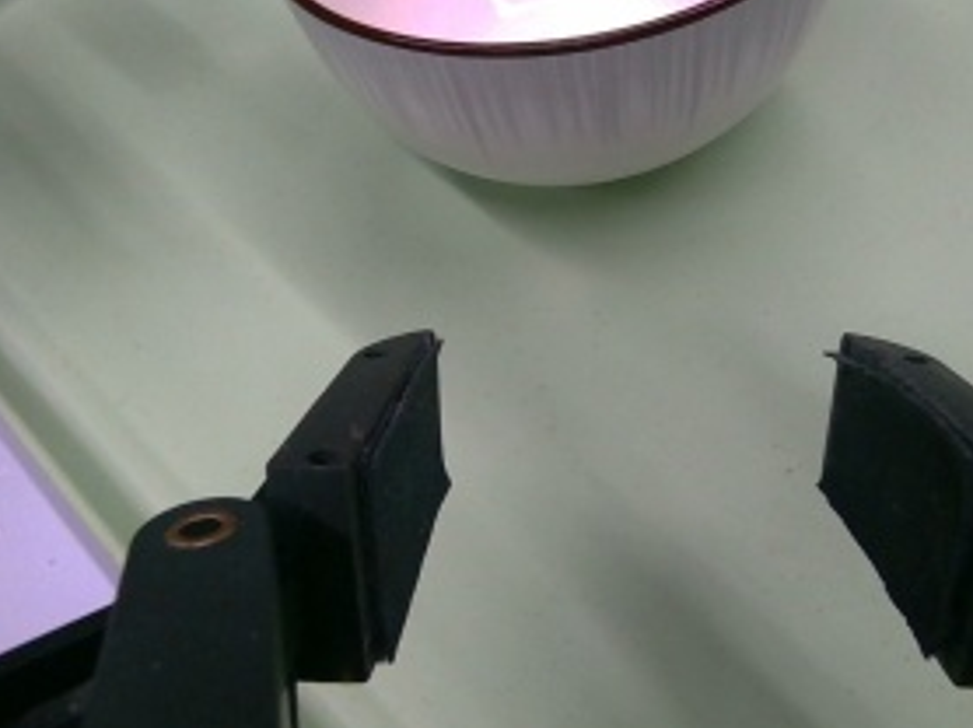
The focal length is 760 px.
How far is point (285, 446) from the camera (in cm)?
7.4
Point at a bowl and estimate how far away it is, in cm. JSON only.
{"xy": [558, 61], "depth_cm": 11.6}
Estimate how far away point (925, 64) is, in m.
0.189
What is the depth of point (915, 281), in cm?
16.3
